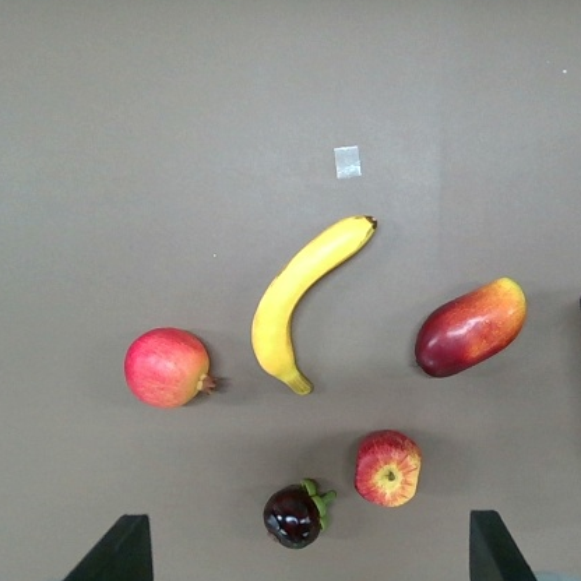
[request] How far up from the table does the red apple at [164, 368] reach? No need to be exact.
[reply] ~0.06 m
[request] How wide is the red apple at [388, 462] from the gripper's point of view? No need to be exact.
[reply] ~0.06 m
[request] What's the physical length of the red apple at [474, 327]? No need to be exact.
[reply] ~0.12 m
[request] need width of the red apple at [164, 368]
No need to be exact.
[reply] ~0.08 m
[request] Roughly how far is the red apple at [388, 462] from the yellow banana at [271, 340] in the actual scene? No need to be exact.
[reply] ~0.16 m
